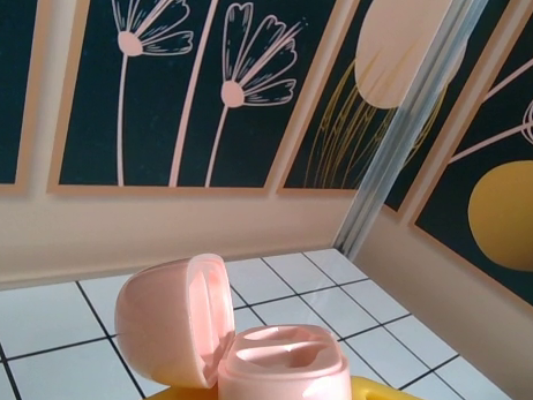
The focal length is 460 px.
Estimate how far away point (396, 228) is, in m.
0.886
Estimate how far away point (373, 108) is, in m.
0.780
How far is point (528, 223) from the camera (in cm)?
71.6
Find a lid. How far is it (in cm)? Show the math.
Location: (173, 308)
Edge pixels: (168, 263), (183, 386)
Apparent size = sqrt((183 - 168)**2 + (386 - 263)**2) = 124 px
Real size ~ 2.0 cm
Distance from the camera = focal length * real size / apparent size = 460 * 2.0 / 124 = 7.4 cm
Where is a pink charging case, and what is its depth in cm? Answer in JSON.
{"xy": [280, 377], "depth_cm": 6.3}
